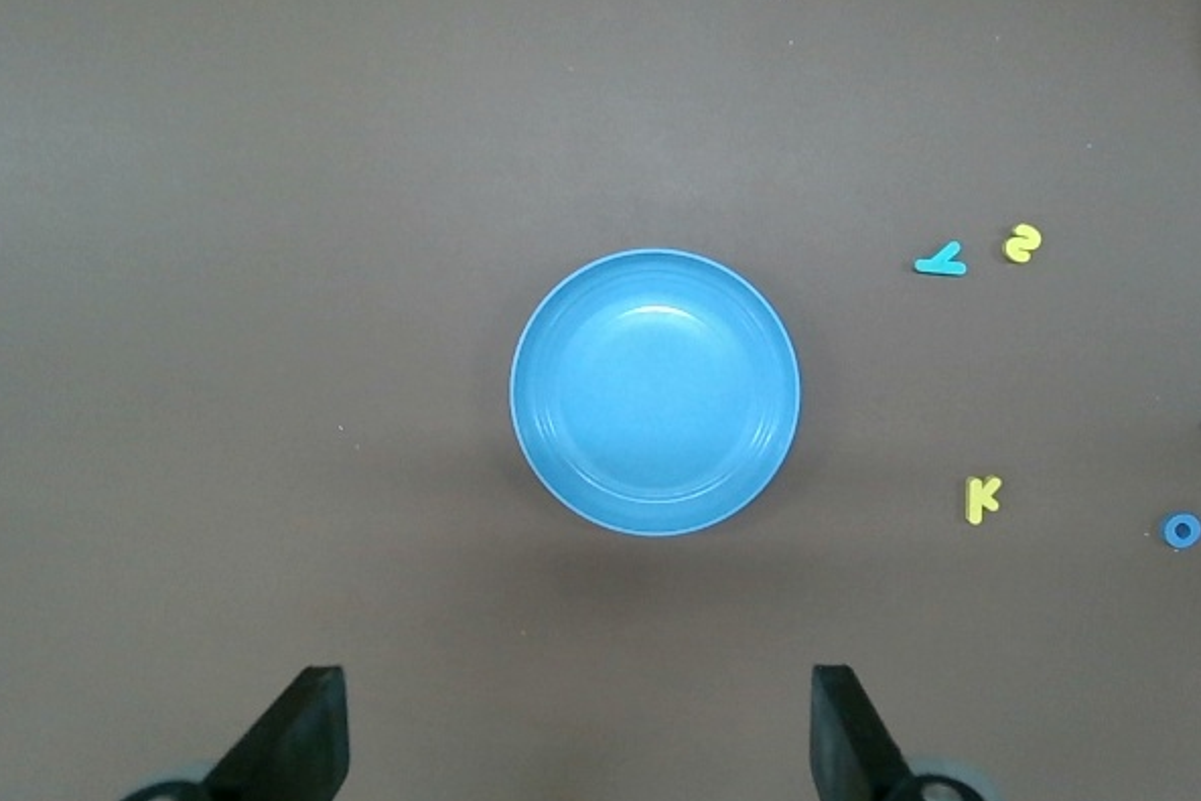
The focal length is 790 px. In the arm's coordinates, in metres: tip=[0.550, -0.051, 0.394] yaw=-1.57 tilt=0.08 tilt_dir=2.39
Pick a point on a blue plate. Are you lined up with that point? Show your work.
Blue plate: at (654, 394)
Spot straight below the gripper: (648, 390)
Gap right in the picture ≈ 0.004 m
Gap up in the picture ≈ -0.003 m
Picture right, in the arm's axes = (cos(yaw), sin(yaw)) = (cos(-1.57), sin(-1.57)) = (0.001, -1.000)
Picture up, in the arm's axes = (-sin(yaw), cos(yaw)) = (1.000, 0.001)
Move = gap right × picture right + gap up × picture up = 0.004 × (0.001, -1.000) + (-0.003) × (1.000, 0.001) = (-0.003, -0.004) m
Target = tip + move = (0.550, -0.051) + (-0.003, -0.004) = (0.547, -0.055) m
Distance to move = √((-0.003)² + (-0.004)²) = 0.005 m
Lined up (within 0.02 m)? 0.005 < 0.02, so yes
